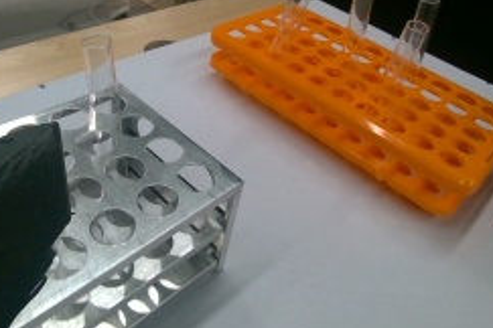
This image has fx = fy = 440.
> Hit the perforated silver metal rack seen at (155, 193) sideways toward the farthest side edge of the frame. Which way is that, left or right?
right
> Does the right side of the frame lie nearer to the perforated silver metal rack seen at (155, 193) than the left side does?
no
